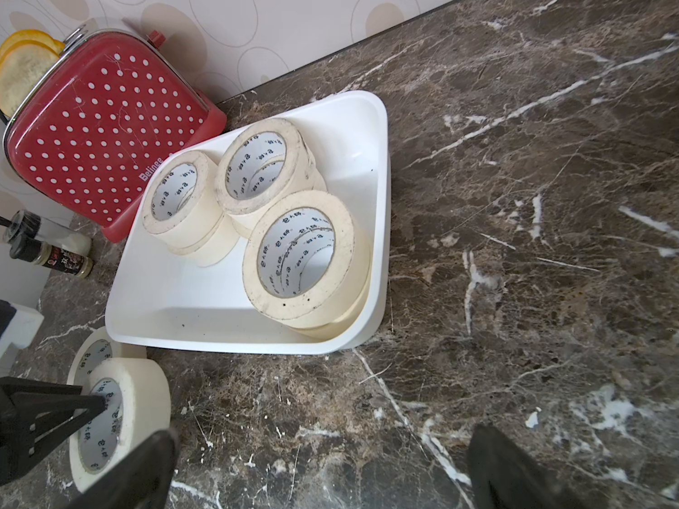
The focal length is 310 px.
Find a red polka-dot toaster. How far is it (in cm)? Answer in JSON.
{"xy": [112, 110], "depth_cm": 41.5}
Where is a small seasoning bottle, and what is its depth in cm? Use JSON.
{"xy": [37, 252], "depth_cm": 50.8}
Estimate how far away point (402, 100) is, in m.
0.37
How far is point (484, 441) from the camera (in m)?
0.09
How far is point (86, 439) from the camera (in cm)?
31.4
